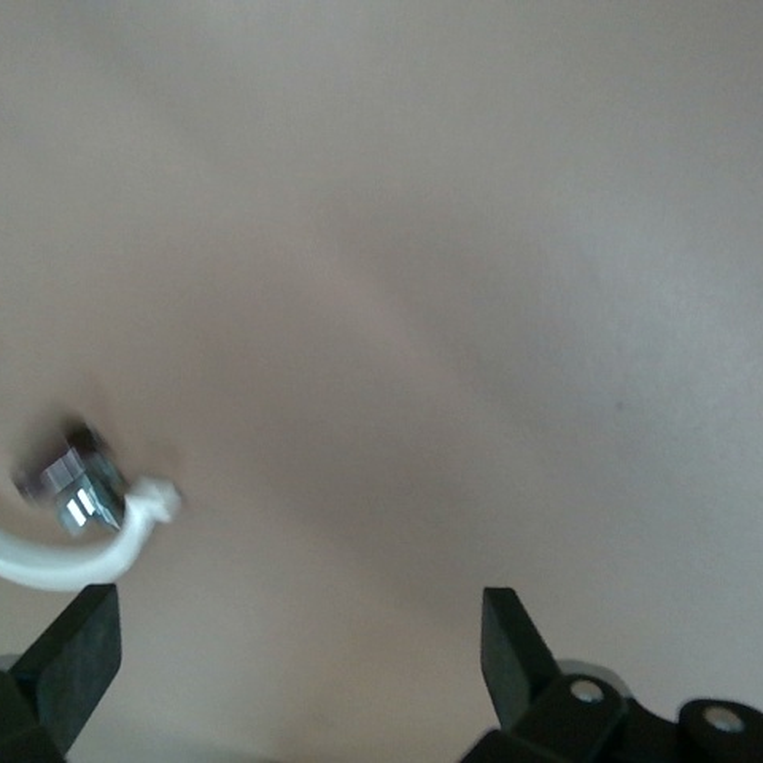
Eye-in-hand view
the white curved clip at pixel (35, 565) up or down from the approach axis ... down
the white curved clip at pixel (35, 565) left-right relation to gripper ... left
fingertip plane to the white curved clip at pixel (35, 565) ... 11.7 in
